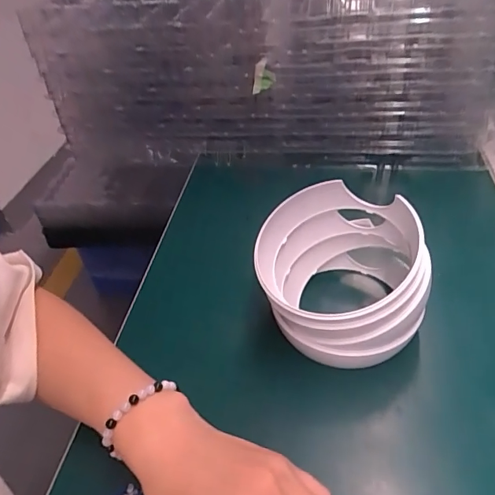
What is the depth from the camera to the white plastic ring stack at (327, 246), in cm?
34.2
